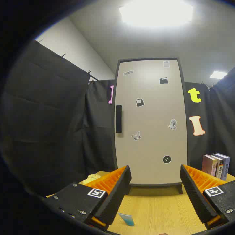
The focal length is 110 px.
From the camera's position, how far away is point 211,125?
0.960 metres

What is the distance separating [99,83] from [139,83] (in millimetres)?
1093

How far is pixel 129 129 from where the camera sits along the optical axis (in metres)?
0.495

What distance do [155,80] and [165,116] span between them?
0.223m

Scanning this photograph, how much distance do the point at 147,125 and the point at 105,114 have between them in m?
0.917

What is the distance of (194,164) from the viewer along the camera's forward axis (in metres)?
0.863

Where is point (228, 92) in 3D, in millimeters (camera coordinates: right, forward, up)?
(1186, 680, 372)

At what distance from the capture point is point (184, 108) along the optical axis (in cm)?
41.7

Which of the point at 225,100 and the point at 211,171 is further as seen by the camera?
the point at 225,100

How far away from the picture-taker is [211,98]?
105.1 centimetres

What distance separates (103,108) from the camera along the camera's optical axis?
1366mm

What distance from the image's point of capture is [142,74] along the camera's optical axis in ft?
1.724

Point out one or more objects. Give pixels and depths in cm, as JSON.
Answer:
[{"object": "closed cabinet door", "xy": [151, 124], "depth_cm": 46.5}]

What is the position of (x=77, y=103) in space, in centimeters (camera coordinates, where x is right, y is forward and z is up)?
(-52.4, 128.2, 19.5)

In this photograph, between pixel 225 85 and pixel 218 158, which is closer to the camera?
pixel 218 158

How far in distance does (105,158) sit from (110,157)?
6.4 centimetres

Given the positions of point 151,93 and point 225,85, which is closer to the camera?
point 151,93

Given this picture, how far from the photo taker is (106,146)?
3.901ft
